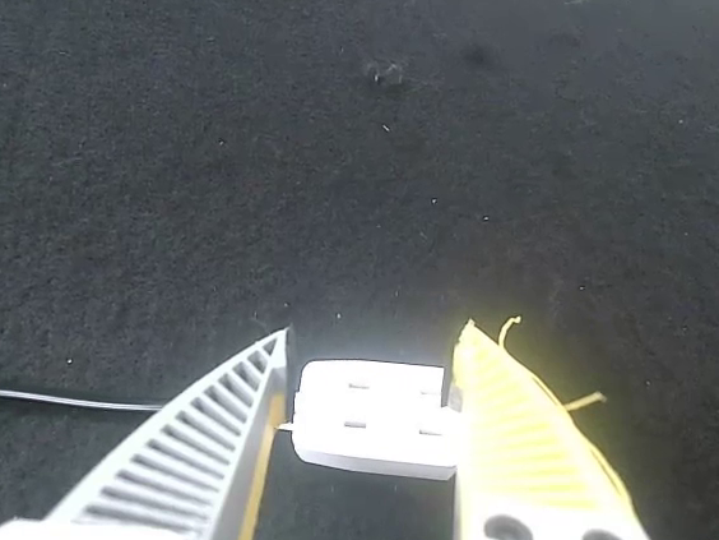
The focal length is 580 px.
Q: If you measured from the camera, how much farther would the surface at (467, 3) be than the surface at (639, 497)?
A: Depth difference is 14.3 cm.
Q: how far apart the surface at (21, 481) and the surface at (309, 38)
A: About 23.4 cm.
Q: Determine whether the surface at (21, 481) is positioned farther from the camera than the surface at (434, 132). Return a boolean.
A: false
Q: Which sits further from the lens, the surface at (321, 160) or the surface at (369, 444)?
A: the surface at (321, 160)
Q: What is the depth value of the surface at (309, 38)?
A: Somewhere near 29.8 cm.
